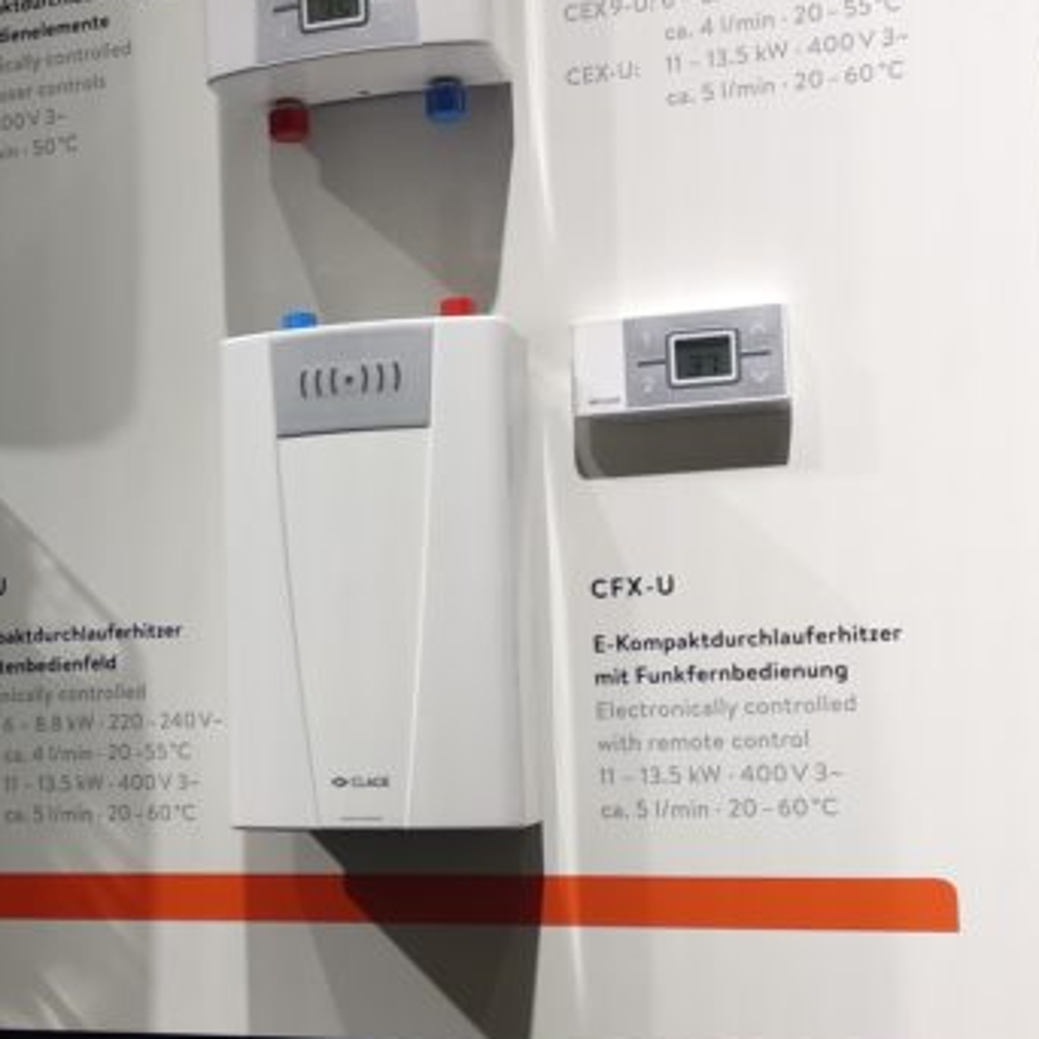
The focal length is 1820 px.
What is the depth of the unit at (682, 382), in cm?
109.3
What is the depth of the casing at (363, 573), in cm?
110.4
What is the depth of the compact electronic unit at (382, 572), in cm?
110.4
